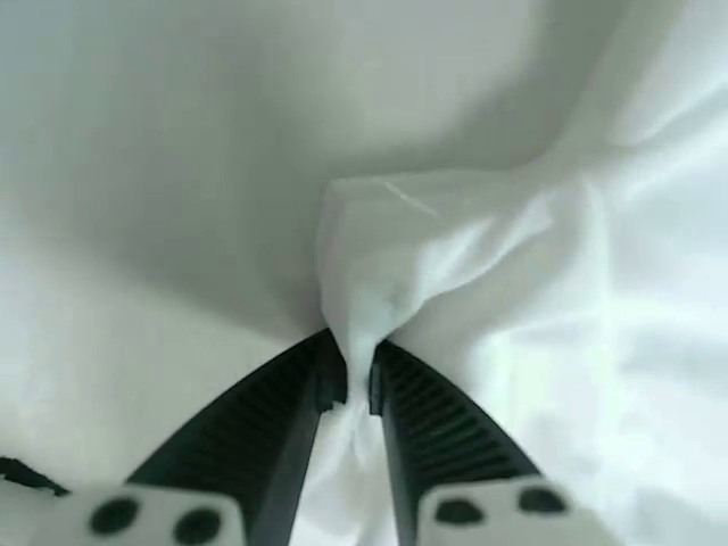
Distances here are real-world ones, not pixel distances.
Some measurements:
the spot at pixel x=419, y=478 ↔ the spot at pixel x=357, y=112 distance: 6 centimetres.
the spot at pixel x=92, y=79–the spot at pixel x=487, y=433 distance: 9 centimetres.
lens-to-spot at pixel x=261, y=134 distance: 9 centimetres.
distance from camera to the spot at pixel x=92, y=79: 9 centimetres.
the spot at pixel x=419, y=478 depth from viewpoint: 8 centimetres.
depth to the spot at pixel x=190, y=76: 9 centimetres.
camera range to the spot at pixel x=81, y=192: 10 centimetres.
